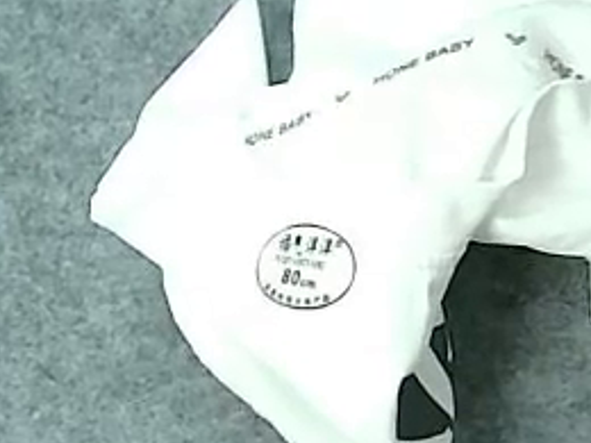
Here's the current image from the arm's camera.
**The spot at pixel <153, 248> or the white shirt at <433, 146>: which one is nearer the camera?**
the white shirt at <433, 146>

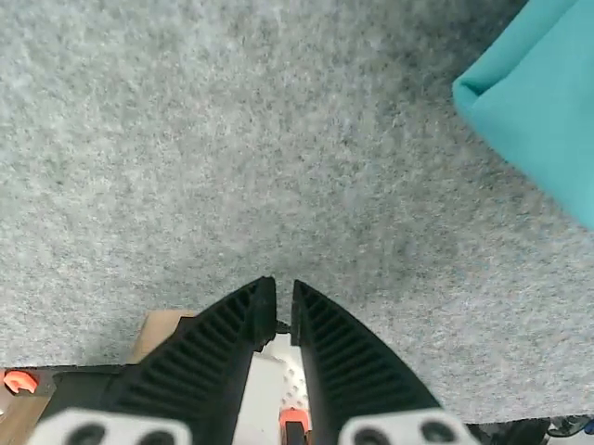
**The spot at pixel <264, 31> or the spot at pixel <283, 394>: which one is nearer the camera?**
the spot at pixel <264, 31>

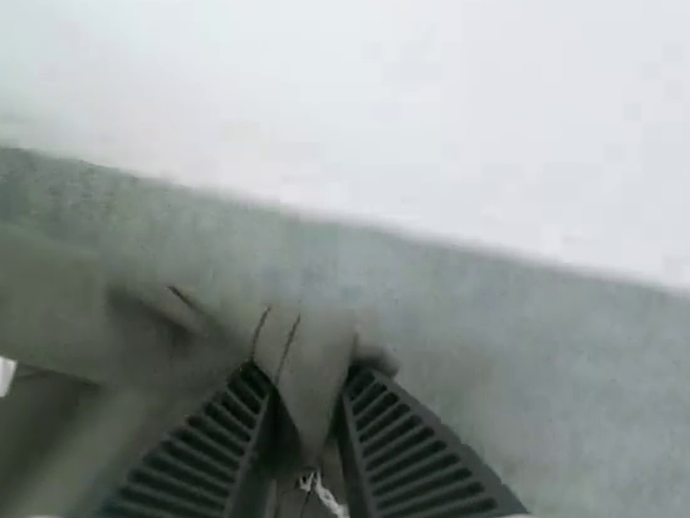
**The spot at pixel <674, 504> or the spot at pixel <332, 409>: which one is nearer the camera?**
the spot at pixel <332, 409>

